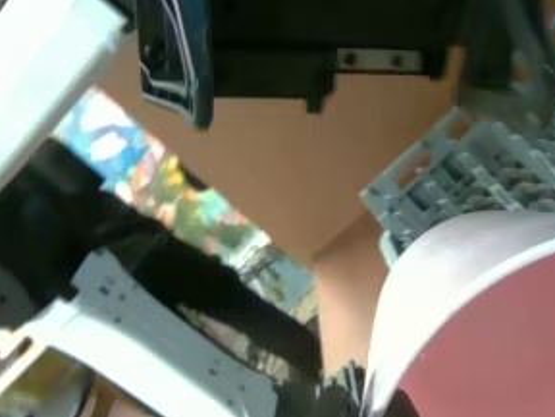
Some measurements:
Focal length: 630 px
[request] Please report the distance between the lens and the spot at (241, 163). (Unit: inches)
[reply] Roughly 38.8 in
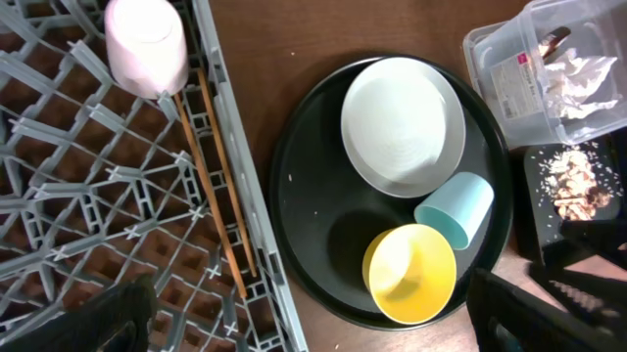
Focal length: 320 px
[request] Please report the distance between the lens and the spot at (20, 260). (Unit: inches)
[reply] Roughly 11.3 in
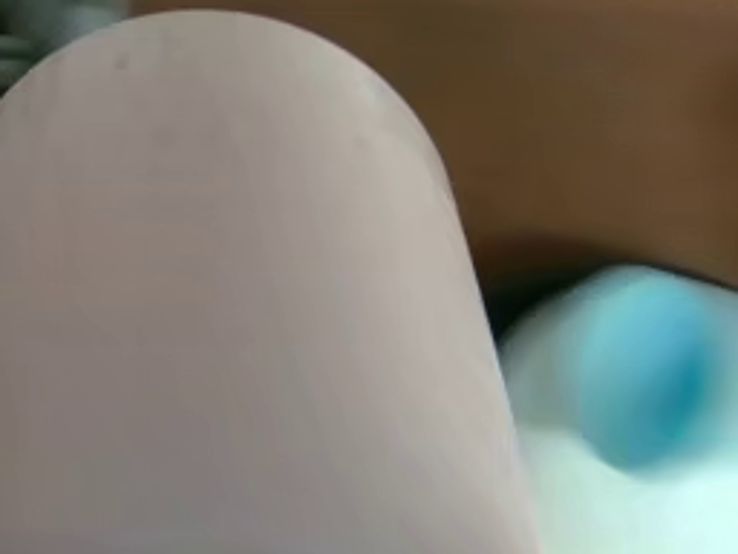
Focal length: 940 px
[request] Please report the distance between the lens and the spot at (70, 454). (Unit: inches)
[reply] Roughly 2.7 in
